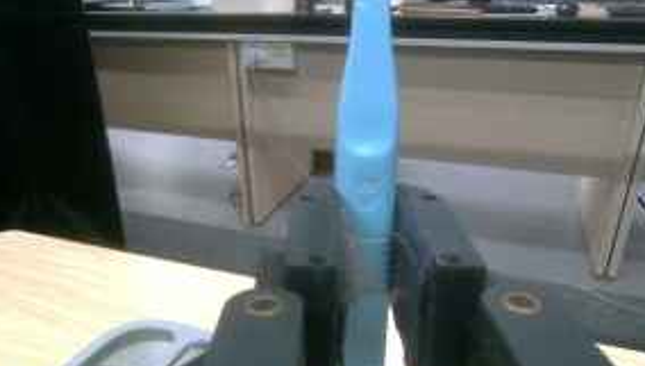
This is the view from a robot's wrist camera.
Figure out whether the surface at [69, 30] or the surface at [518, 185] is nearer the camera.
The surface at [69, 30].
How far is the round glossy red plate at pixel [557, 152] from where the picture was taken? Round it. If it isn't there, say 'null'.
null
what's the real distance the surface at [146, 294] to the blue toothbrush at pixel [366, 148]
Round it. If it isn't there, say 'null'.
It comes to 0.4 m.
